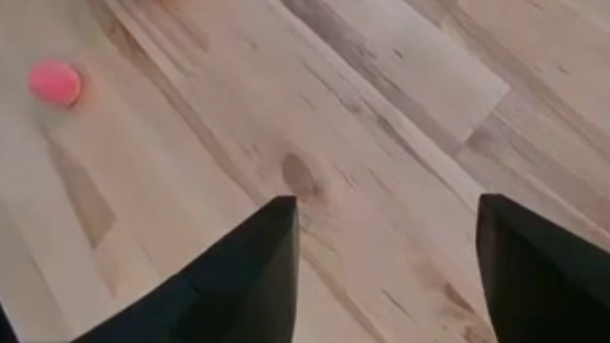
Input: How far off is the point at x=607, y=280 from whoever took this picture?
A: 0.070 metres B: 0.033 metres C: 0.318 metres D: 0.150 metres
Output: A
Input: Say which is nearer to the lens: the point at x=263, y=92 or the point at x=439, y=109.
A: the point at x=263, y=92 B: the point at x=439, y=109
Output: B
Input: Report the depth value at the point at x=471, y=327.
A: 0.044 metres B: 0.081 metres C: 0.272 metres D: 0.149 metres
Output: C
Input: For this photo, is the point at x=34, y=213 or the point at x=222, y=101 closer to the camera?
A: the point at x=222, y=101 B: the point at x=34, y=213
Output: A
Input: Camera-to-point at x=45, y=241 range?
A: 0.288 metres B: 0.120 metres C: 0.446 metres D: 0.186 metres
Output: C
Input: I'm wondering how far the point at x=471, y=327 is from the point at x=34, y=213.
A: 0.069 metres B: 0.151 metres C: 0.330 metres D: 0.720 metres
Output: C
